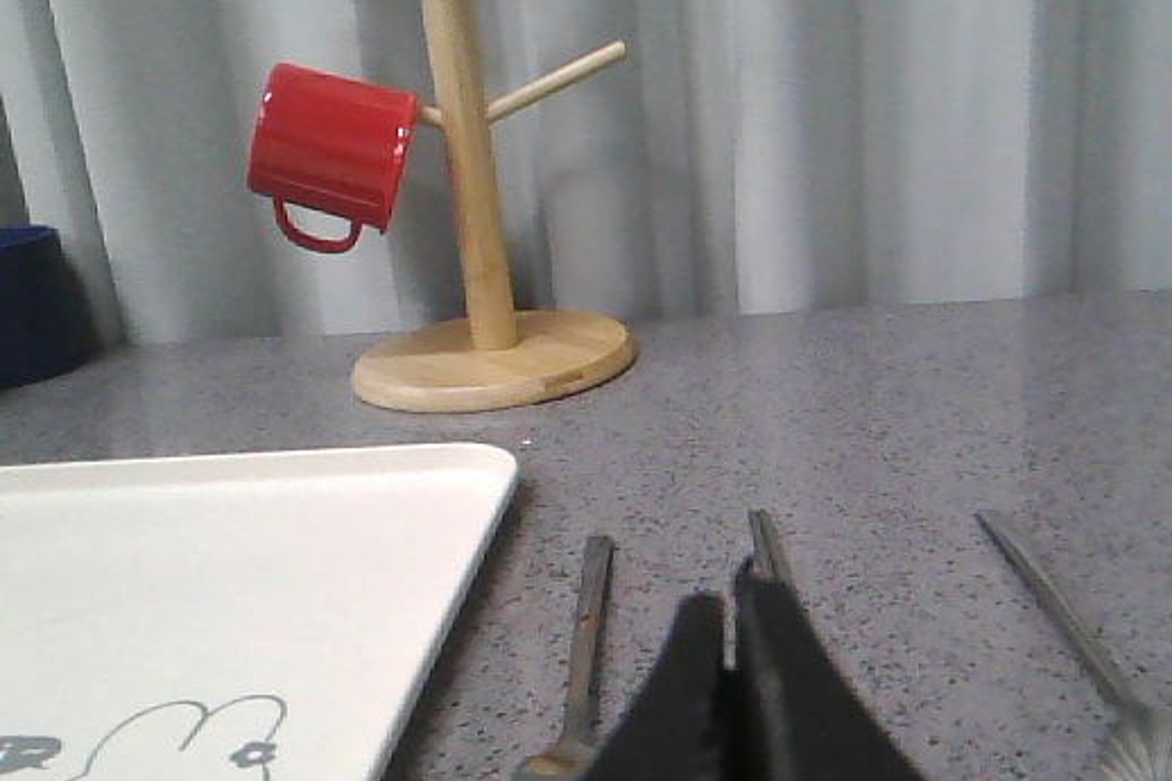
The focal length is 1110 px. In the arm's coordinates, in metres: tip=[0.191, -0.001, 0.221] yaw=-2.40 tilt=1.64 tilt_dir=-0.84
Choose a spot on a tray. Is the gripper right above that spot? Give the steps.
Tray: at (222, 623)
Spot straight below the gripper: below the picture
Gap right in the picture: about -0.174 m
Gap up in the picture: about 0.217 m
Picture right, in the arm's axes = (cos(yaw), sin(yaw)) = (cos(-2.40), sin(-2.40)) = (-0.737, -0.675)
Picture up, in the arm's axes = (-sin(yaw), cos(yaw)) = (0.675, -0.737)
Move = gap right * picture right + gap up * picture up = -0.174 * (-0.737, -0.675) + 0.217 * (0.675, -0.737) = (0.275, -0.042) m
New position = tip + move = (0.191, -0.001) + (0.275, -0.042) = (0.466, -0.043) m
Length of the move = sqrt(0.275^2 + (-0.042)^2) = 0.278 m
Lined up (within 0.02 m)? 0.278 >= 0.02, so no
